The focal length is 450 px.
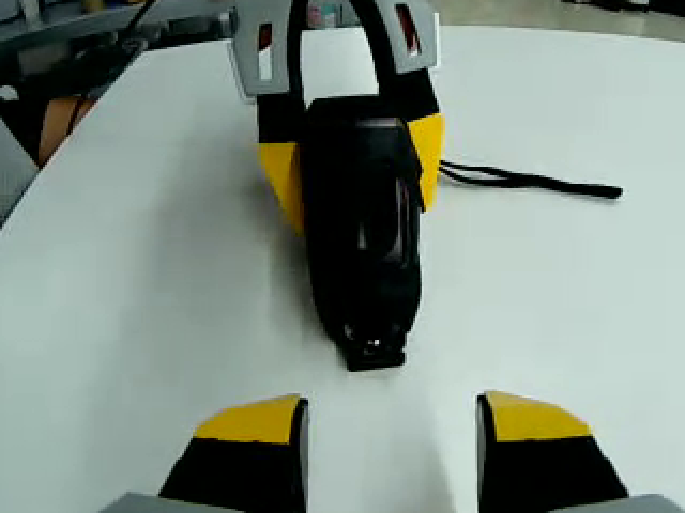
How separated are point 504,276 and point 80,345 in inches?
8.54

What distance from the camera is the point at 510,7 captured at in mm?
3172

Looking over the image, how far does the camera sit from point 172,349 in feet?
0.65

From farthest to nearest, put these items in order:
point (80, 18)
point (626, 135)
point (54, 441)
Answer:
point (80, 18), point (626, 135), point (54, 441)

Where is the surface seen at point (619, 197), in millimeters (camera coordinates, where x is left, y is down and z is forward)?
(-180, -33, 253)

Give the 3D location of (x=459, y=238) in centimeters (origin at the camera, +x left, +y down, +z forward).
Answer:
(-6.3, -0.9, 24.0)

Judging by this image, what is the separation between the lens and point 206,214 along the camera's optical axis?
265 mm

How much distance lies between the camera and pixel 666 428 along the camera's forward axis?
0.483ft

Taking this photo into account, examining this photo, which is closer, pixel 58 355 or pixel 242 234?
pixel 58 355

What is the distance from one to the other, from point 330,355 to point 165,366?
7.5cm

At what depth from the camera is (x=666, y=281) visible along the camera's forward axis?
202 mm

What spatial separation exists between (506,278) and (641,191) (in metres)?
0.14

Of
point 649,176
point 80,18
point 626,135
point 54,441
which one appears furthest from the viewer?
point 80,18

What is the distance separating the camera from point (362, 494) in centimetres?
15.0

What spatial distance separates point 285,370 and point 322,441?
37mm

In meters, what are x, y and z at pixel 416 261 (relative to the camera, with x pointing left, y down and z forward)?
(-0.029, 0.002, 0.176)

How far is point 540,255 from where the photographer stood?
226mm

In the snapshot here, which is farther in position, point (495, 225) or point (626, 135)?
point (626, 135)

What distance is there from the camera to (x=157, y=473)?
156 mm

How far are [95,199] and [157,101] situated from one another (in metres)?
0.15

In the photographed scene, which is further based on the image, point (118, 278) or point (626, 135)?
point (626, 135)

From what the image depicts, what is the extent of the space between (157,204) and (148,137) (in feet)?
0.31

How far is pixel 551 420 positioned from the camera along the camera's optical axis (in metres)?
0.09
